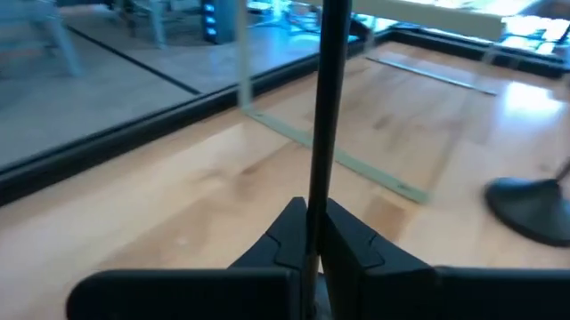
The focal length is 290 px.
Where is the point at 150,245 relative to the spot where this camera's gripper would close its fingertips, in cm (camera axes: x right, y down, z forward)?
(-10.6, 3.9, 9.2)

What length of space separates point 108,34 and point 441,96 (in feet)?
12.494

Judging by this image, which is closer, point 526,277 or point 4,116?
point 526,277

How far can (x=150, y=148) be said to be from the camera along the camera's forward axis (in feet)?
0.974

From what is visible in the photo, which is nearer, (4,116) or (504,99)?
(504,99)

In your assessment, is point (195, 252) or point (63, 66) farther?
point (63, 66)

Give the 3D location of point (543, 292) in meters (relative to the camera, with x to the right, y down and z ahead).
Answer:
(0.032, 0.016, 0.035)

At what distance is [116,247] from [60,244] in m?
0.039

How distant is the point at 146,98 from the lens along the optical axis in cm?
206.5

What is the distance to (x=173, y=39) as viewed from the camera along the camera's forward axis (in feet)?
10.852

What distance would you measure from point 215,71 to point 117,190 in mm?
2555

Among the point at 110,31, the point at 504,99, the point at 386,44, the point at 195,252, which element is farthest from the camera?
the point at 110,31

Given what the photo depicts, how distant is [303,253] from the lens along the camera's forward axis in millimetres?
66

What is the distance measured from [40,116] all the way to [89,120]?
0.291 meters

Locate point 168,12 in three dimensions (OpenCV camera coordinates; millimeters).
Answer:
(-1257, -1594, 3036)

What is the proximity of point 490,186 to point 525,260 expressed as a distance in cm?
8.2

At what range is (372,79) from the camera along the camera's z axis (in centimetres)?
51.9

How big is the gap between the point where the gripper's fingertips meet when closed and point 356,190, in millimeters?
166

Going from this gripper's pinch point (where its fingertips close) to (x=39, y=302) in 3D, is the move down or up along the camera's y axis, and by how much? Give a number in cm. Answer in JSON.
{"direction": "down", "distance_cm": 6.2}

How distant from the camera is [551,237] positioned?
0.219 m

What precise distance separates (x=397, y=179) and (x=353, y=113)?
5.62 inches

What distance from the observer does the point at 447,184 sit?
28.3 cm

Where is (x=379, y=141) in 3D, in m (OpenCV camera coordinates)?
(0.110, -0.025, 0.342)

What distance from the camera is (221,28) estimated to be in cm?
310.6

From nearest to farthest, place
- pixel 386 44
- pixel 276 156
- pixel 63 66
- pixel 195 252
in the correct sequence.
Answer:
pixel 195 252 → pixel 276 156 → pixel 386 44 → pixel 63 66

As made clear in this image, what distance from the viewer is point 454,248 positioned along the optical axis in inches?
8.62

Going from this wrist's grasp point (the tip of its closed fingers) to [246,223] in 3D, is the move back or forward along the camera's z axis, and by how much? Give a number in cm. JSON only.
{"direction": "forward", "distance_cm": 11.5}
